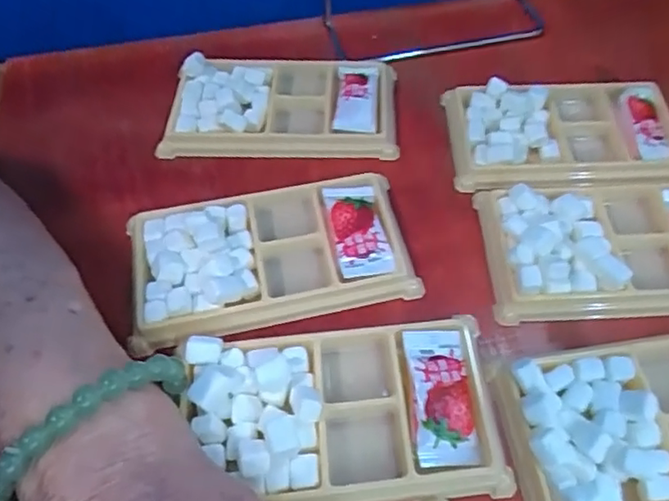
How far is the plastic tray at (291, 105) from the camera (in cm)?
37.0
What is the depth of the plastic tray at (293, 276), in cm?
30.1
